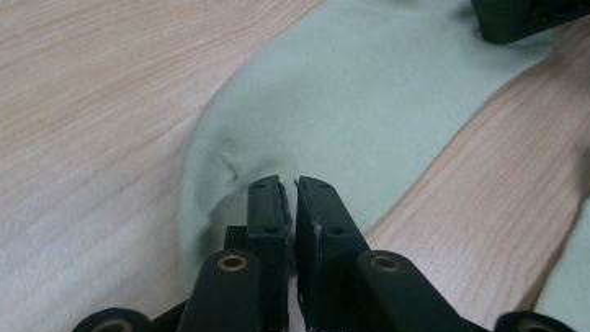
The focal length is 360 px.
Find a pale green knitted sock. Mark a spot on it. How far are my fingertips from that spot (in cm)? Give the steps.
Where the fingertips would meet: pixel (285, 220), depth ≈ 11.4 cm
Pale green knitted sock: pixel (342, 108), depth ≈ 11.9 cm
Ahead = object depth - fingertip depth = 11.9 - 11.4 = 0.5 cm
Right of the fingertips ≈ 2.0 cm
Down from the fingertips ≈ -3.7 cm
Distance = √(ahead² + right² + down²) = √(0.5² + 2.0² + (-3.7)²) = 4.2 cm
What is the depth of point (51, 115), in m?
0.117
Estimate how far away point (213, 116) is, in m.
0.106
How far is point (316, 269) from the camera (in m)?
0.076
